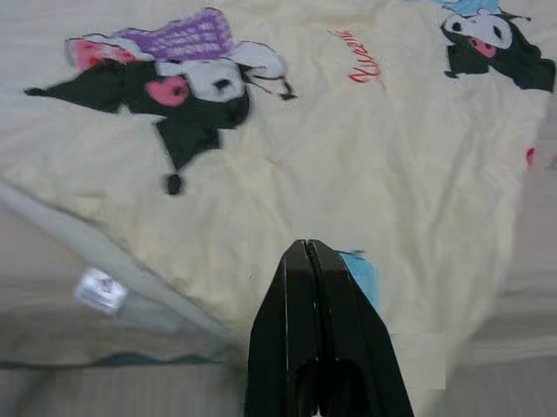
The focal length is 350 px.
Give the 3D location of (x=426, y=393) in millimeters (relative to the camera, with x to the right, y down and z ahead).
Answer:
(126, 155, 306)

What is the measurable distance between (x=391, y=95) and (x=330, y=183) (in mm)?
155

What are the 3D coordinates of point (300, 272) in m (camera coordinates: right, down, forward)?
(0.006, 0.015, 0.086)

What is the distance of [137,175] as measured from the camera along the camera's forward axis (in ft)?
1.035

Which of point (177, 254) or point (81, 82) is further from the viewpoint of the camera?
point (81, 82)

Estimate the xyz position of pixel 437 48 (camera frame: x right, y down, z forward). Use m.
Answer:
(0.219, -0.222, 0.488)

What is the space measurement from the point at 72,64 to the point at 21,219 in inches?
6.76

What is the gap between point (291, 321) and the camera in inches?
2.90

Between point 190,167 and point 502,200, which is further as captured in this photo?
point 502,200

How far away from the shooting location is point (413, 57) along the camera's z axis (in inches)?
18.52

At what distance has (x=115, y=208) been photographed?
0.305 meters

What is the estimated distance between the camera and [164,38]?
0.427m

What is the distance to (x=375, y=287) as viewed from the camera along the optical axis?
31.2 cm

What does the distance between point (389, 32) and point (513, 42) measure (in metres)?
0.185

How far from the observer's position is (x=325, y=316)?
0.075 meters

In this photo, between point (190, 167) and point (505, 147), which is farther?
point (505, 147)

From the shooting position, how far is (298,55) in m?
0.442

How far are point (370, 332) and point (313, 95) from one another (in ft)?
1.213

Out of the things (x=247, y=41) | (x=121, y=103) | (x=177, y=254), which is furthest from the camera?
(x=247, y=41)

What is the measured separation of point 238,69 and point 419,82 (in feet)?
0.725

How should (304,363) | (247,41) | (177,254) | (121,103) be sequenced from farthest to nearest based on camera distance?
(247,41) > (121,103) > (177,254) > (304,363)

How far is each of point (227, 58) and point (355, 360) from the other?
41.5cm

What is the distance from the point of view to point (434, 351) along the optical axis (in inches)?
12.21
